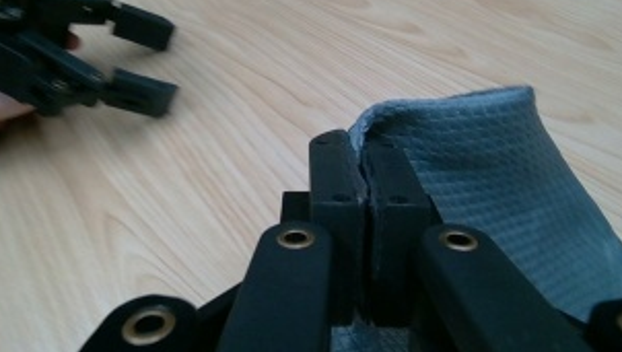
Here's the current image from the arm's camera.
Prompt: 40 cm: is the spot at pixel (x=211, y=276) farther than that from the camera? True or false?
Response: false

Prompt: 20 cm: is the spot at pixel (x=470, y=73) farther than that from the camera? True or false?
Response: true

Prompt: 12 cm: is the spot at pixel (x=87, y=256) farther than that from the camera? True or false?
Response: true

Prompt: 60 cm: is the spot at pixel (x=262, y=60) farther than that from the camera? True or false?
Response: false

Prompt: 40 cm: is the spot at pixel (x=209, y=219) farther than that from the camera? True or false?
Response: false

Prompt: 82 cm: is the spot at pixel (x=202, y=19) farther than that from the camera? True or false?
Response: false

